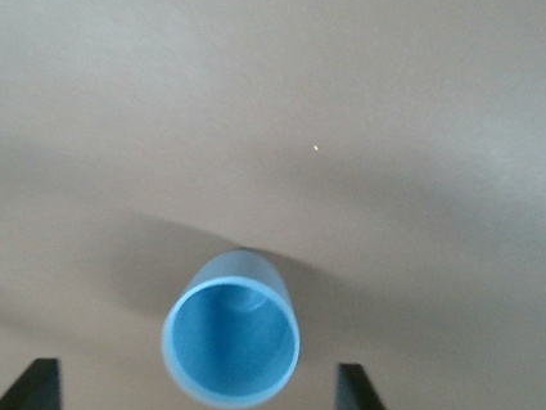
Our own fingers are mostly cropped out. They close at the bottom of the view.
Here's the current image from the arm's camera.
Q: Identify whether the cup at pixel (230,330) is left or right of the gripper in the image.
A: It's right for the cup at pixel (230,330).
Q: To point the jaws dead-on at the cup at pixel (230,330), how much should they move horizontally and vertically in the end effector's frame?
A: Move 1.0 cm right and 5.1 cm down.
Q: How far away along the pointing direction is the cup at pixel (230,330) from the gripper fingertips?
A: 20.6 cm ahead.
